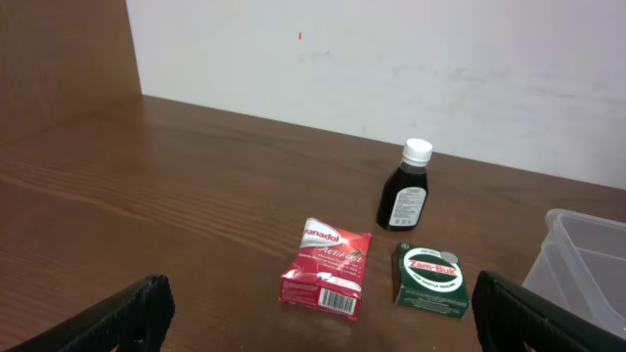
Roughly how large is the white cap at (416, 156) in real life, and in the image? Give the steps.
Actual size ~ 2.9 cm
Edges: (415, 166), (418, 139)
Apparent size = sqrt((418 - 415)**2 + (166 - 139)**2) = 27 px
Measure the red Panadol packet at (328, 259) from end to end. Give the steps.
Actual size ~ 7.5 cm
Edges: (316, 307), (337, 229)
Apparent size = sqrt((337 - 316)**2 + (307 - 229)**2) = 81 px
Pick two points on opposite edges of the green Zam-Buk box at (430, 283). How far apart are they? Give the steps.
Actual size ~ 5.8 cm
Edges: (425, 308), (437, 251)
Apparent size = sqrt((437 - 425)**2 + (308 - 251)**2) = 58 px
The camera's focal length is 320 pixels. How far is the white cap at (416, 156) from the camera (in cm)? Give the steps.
Distance = focal length * actual size / apparent size = 320 * 2.9 / 27 = 34.4 cm
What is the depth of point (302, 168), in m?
0.495
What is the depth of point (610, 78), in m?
0.472
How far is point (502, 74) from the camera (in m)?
0.506
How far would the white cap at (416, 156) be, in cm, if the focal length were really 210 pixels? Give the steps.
Distance = focal length * actual size / apparent size = 210 * 2.9 / 27 = 22.6 cm
